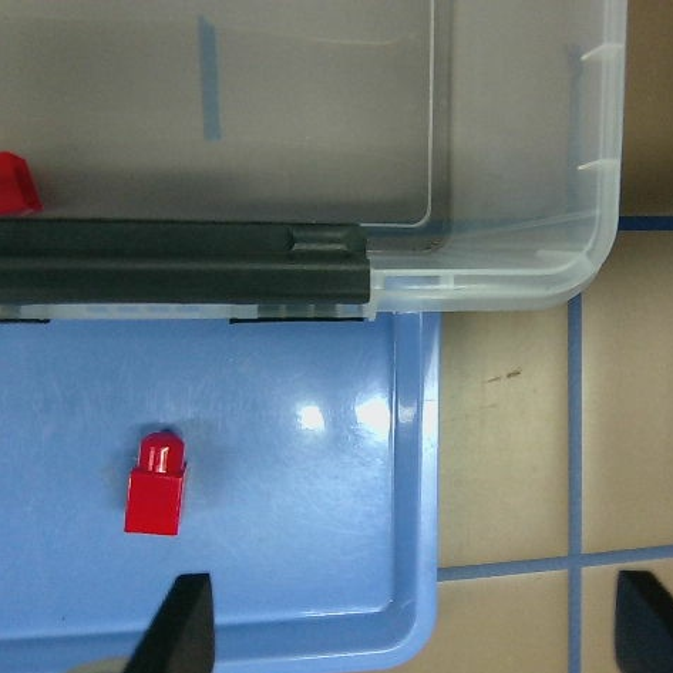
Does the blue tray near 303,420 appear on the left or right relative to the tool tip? left
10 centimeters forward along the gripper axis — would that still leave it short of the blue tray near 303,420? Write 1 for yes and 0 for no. 1
